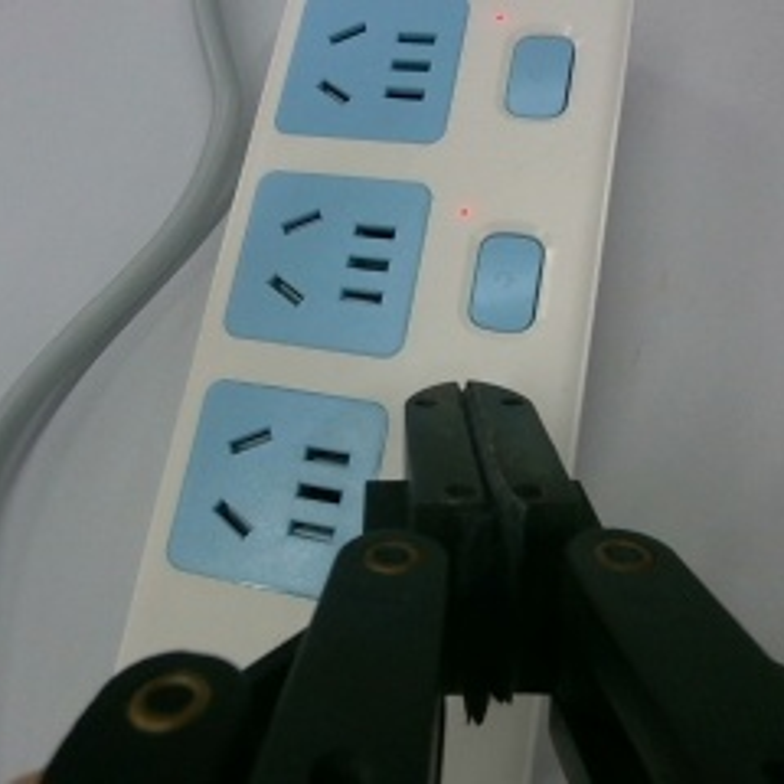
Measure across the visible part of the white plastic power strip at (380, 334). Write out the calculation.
Real span ≈ 6.9 cm
Opposite edges: (214, 295), (583, 382)
Span in pixels = √((583 − 214)² + (382 − 295)²) = 379 px
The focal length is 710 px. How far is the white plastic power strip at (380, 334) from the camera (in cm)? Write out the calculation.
Depth = focal length × real span / span in pixels = 710 × 6.9 / 379 = 12.9 cm
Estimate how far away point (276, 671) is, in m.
0.07
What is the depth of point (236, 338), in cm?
13.0
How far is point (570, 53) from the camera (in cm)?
13.5
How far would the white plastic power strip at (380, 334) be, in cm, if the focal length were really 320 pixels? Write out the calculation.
Depth = focal length × real span / span in pixels = 320 × 6.9 / 379 = 5.8 cm
